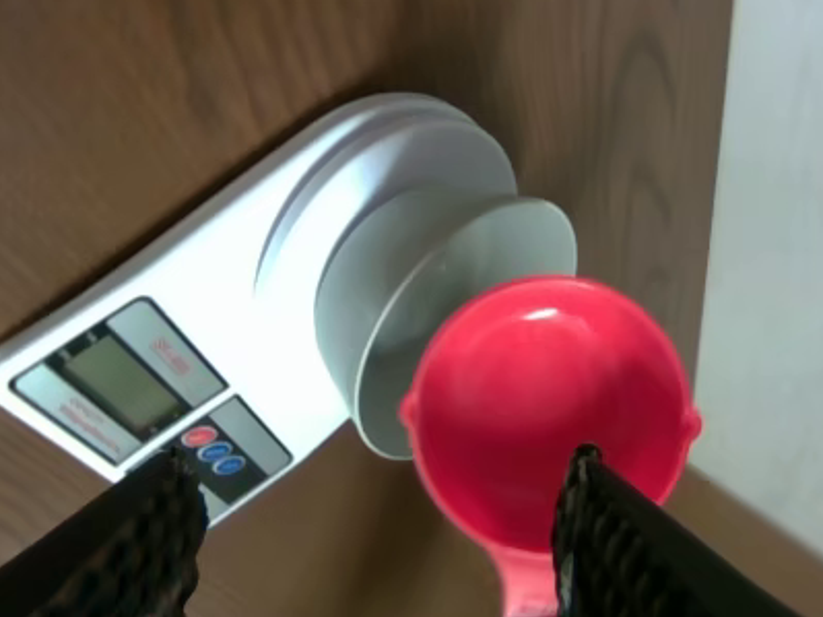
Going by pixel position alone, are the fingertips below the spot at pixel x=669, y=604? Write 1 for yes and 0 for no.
0
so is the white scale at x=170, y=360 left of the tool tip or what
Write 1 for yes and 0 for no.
1
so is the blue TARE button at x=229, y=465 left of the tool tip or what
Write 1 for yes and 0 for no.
1
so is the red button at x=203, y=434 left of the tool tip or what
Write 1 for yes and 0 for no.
1
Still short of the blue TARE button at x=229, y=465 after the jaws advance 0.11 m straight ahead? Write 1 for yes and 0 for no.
1
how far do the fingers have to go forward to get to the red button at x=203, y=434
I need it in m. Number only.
0.156
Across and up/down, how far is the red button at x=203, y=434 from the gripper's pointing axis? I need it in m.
left: 0.079, down: 0.124
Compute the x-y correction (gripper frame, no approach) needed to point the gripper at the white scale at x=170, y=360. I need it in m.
left: 0.082, down: 0.076
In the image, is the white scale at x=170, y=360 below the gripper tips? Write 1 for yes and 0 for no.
0
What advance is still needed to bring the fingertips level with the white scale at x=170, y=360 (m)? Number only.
0.142
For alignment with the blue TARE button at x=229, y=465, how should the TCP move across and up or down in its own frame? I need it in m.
left: 0.072, down: 0.151
